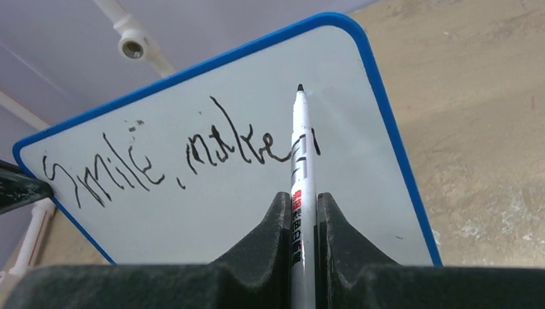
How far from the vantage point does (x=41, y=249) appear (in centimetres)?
66.2

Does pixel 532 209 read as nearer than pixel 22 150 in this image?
Yes

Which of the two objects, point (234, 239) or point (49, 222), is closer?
point (234, 239)

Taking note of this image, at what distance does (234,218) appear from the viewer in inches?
10.57

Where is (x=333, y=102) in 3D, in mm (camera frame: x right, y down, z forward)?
(34, -29, 197)

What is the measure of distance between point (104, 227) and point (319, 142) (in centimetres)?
21.4

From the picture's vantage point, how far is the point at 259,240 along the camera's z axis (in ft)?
0.321

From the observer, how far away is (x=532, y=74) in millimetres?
329

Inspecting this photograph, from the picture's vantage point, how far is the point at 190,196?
10.62 inches

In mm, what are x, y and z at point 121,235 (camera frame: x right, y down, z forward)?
(-128, 69, 319)

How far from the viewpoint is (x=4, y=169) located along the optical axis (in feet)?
1.013

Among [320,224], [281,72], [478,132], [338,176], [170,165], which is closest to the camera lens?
[320,224]

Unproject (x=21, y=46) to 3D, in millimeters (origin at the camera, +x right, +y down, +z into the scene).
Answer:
(-540, -233, 837)

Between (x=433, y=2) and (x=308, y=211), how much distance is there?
1.550 feet

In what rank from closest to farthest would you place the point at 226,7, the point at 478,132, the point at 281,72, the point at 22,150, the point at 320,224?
the point at 320,224 < the point at 281,72 < the point at 22,150 < the point at 478,132 < the point at 226,7

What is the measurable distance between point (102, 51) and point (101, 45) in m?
0.017

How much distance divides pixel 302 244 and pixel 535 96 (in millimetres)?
324

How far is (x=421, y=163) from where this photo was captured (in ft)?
1.121

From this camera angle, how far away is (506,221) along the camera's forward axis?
0.876ft

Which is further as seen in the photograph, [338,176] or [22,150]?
[22,150]

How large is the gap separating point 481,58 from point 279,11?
0.387 metres

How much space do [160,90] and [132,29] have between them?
0.368 meters

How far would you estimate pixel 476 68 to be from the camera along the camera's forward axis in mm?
373
